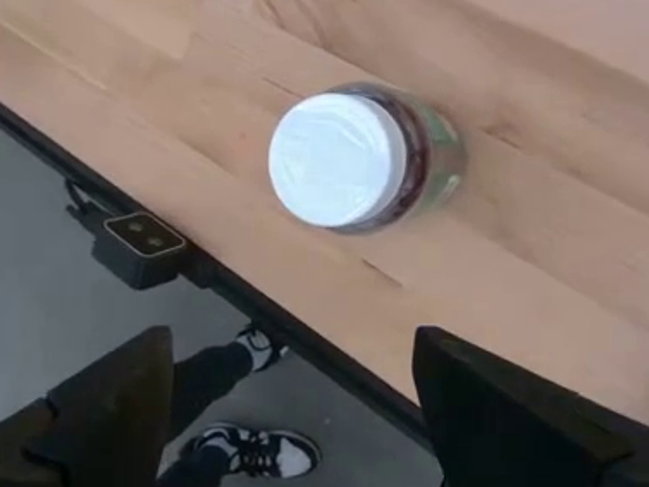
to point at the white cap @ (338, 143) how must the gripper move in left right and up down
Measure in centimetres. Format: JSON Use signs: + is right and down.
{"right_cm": 2.3, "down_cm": -2.2}
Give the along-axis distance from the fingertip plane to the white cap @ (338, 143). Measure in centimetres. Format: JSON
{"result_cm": 10.8}
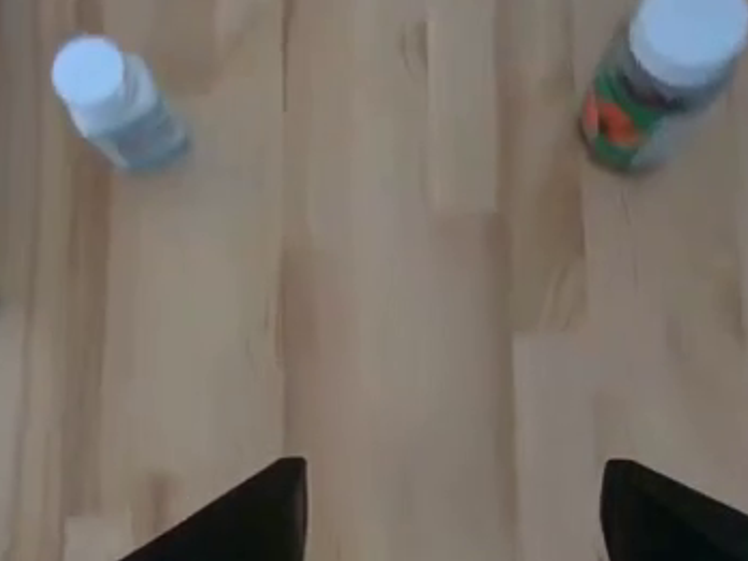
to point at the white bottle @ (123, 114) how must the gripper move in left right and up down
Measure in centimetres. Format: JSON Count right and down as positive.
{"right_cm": -16.2, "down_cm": -6.1}
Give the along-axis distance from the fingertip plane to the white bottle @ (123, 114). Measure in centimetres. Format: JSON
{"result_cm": 30.3}
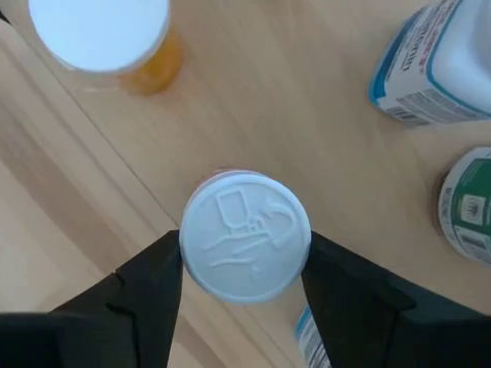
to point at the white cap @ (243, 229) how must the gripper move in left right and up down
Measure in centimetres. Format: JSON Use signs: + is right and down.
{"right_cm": -0.2, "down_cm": -1.1}
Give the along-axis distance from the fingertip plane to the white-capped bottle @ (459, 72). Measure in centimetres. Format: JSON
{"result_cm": 2.0}
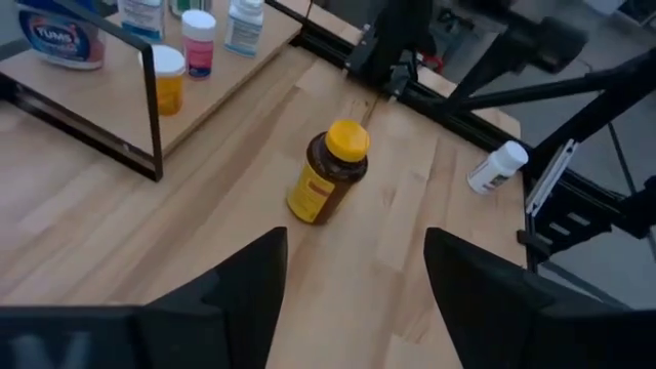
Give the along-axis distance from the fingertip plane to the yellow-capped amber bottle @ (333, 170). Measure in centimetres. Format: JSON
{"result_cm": 23.6}
